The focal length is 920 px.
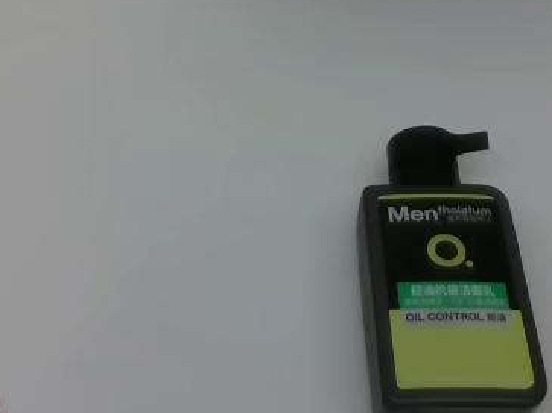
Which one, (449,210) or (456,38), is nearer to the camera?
(449,210)

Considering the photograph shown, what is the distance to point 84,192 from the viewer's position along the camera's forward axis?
0.454 m

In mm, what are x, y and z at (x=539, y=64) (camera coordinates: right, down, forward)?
(143, -78, 505)

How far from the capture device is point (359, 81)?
1.631ft

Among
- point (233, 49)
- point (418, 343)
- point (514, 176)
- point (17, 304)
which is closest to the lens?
point (418, 343)

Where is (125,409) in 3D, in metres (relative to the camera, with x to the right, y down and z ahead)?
(-0.064, 0.086, 0.393)

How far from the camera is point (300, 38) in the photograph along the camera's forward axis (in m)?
0.514

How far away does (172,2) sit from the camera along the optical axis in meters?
0.528

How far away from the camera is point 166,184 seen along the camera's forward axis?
18.00 inches

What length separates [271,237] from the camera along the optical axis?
441 mm

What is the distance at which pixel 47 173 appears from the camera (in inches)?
18.11

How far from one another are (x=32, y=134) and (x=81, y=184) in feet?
0.140

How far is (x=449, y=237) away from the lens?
398mm

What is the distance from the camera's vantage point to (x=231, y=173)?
1.514 ft

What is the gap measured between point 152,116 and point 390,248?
0.157 m

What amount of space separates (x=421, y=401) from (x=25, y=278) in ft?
0.622

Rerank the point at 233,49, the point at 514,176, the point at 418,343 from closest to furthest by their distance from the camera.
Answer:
the point at 418,343
the point at 514,176
the point at 233,49

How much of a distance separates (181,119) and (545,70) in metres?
0.198

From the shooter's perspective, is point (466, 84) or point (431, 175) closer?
point (431, 175)

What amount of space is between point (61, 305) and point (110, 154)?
8.7 cm

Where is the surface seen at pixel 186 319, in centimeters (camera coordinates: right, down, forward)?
(-4.0, 5.1, 41.7)

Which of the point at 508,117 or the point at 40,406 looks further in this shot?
the point at 508,117

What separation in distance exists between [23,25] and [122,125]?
0.095 meters
